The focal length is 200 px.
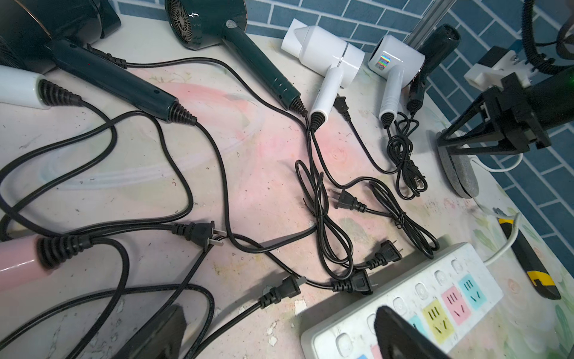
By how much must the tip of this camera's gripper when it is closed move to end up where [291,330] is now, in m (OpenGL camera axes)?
(0.011, -0.080, -0.108)

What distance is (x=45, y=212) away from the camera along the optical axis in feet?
0.59

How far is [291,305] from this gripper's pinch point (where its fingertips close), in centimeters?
13.4

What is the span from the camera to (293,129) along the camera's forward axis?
32.7 cm

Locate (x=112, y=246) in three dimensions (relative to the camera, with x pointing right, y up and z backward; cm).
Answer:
(-14.7, -4.4, -17.6)

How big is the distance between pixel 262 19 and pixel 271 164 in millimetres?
328

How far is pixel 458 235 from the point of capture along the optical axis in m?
0.35

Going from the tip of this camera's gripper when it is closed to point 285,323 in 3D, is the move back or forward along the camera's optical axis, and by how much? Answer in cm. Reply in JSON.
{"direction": "forward", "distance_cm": 10.9}

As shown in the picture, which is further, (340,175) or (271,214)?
(340,175)

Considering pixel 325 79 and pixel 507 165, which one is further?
pixel 507 165

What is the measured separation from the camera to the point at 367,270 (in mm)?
257

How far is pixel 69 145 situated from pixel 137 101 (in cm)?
8.0

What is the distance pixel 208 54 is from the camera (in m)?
0.34

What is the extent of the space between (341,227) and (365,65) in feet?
1.46

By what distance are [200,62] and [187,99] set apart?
3.30 inches

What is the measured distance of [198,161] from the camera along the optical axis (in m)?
0.25

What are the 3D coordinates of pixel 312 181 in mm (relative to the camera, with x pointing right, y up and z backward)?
(44, 13, -275)

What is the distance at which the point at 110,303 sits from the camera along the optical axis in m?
0.15

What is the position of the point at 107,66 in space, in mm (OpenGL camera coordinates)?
(-192, 131, -223)

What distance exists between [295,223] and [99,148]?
9.23 inches

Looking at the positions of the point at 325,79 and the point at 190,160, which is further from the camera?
the point at 325,79

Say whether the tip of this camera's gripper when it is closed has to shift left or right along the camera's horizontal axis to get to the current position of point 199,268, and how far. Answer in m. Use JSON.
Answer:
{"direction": "left", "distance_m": 0.081}

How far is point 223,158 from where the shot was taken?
0.26 m

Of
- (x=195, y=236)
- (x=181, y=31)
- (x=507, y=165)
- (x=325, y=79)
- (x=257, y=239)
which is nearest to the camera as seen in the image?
(x=195, y=236)

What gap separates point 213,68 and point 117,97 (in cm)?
14.8

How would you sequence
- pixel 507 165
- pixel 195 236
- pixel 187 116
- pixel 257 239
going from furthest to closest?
pixel 507 165
pixel 187 116
pixel 257 239
pixel 195 236

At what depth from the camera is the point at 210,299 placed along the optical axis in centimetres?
18.9
